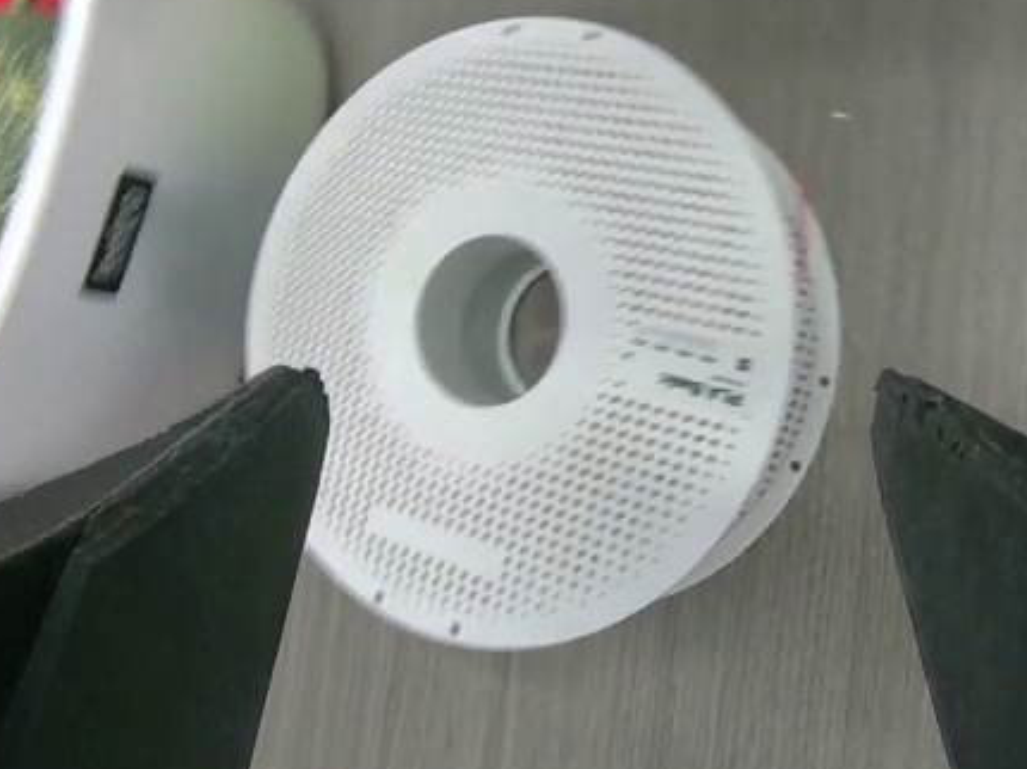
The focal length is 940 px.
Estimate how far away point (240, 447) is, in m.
0.114
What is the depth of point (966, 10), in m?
0.316
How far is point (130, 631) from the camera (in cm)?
8.8
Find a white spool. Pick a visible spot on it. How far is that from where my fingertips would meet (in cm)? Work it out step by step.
Where the fingertips would meet: at (597, 390), depth ≈ 14.9 cm
White spool: at (507, 507), depth ≈ 28.5 cm
Forward = object depth − fingertip depth = 28.5 − 14.9 = 13.6 cm
Right of the fingertips ≈ -3.0 cm
Down from the fingertips ≈ 5.3 cm
Total distance = √(forward² + right² + down²) = √(13.6² + (-3.0)² + 5.3²) = 14.9 cm
